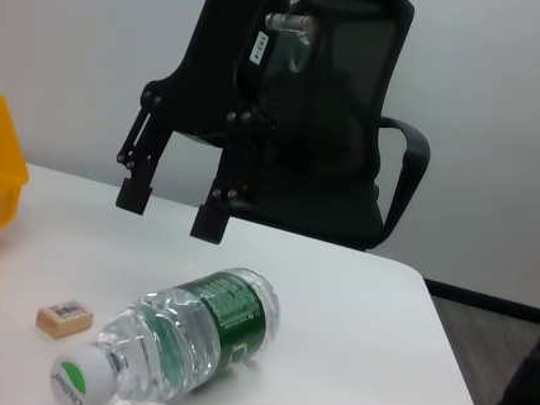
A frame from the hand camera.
To move the tiny beige eraser @ 65,318 toward the middle of the image, do I slide it left or right?
1) left
2) right
2) right

Measuring horizontal pixel position from the image's left edge, is the tiny beige eraser @ 65,318 nearer to that edge than the black office chair @ 337,123?
1) yes
2) no
1) yes

Which would a lidar pulse from the camera bounce back from later: the black office chair @ 337,123 or the tiny beige eraser @ 65,318?
1) the tiny beige eraser
2) the black office chair
2) the black office chair

